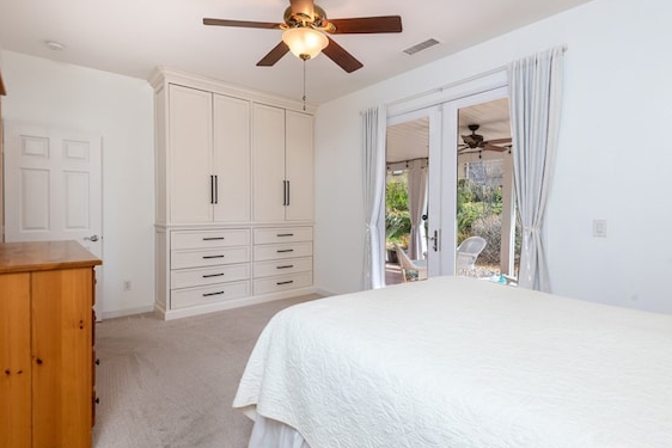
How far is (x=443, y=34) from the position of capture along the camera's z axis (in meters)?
3.03

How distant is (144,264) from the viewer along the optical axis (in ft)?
13.6

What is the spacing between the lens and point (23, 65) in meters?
3.50

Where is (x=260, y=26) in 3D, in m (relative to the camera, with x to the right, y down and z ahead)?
(-0.48, -1.25, 2.34)

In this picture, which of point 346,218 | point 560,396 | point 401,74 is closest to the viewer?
point 560,396

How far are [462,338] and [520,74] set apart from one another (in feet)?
8.30

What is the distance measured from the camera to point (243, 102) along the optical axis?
444cm

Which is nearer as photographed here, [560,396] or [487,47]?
[560,396]

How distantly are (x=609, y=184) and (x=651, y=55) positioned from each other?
0.82 metres

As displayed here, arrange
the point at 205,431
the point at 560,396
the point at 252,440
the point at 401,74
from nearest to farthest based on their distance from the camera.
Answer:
the point at 560,396 → the point at 252,440 → the point at 205,431 → the point at 401,74

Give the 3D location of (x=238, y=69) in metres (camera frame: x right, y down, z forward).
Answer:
(-1.01, -1.60, 3.83)

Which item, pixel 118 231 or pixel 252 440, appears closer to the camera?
pixel 252 440

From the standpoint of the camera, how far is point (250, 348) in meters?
3.12

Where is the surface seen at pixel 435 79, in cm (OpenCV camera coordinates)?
(98, -142, 359)

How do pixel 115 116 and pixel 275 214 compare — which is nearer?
pixel 115 116

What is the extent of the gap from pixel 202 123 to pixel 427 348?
3803 millimetres

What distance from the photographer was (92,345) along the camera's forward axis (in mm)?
1792

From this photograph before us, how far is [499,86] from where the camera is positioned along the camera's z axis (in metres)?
3.13

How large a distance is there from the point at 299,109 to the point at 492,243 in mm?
3095

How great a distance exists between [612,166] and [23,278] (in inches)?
134

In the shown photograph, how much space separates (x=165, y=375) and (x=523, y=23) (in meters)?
3.79

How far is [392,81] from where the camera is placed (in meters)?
4.05

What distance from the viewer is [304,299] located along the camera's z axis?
4.85 m
